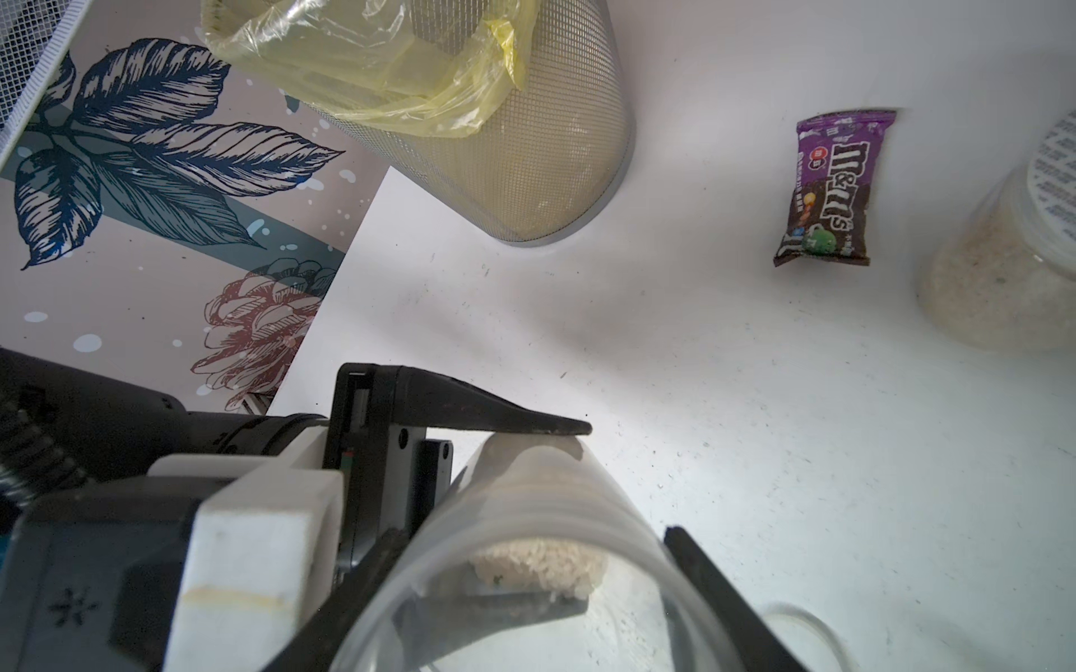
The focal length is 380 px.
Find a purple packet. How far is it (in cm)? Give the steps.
Pixel: (842, 138)
Edge pixels: (821, 259), (848, 110)
Span in the image = √((848 − 821)² + (259 − 110)²) = 151 px
True span ≈ 12.0 cm
Distance = focal length × true span / span in the image = 380 × 12.0 / 151 = 30.2 cm
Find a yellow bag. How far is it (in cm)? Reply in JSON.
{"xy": [342, 52], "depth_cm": 18.6}
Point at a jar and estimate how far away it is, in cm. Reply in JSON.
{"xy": [981, 278], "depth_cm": 20.4}
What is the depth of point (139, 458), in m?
0.13
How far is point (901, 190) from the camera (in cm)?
28.3
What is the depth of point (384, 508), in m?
0.14
